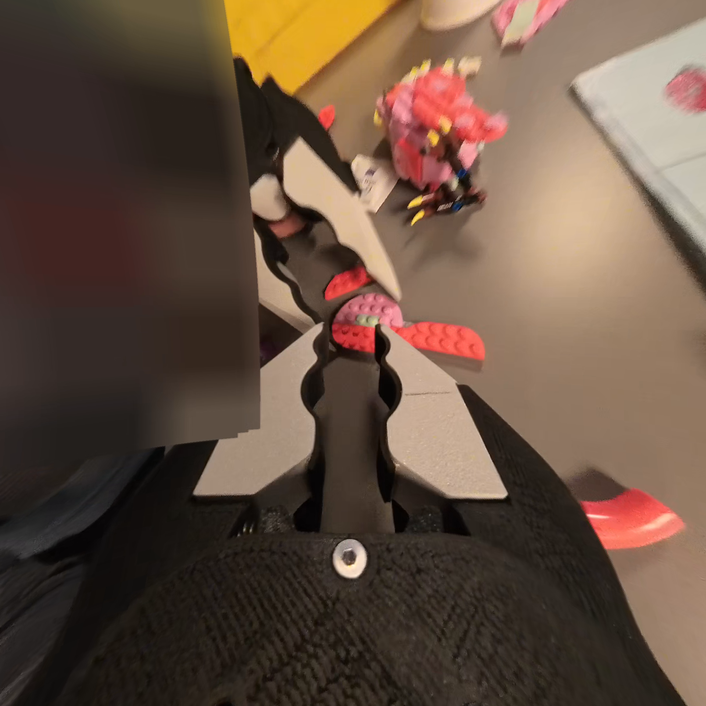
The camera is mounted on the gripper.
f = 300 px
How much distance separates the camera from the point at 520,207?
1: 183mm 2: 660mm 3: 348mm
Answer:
1: 183mm
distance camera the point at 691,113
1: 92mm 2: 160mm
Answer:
2: 160mm
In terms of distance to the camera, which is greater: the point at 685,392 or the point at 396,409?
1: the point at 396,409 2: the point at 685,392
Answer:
2: the point at 685,392
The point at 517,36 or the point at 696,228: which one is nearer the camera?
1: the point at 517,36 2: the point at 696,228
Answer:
2: the point at 696,228
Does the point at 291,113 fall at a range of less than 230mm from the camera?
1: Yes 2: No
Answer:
1: Yes
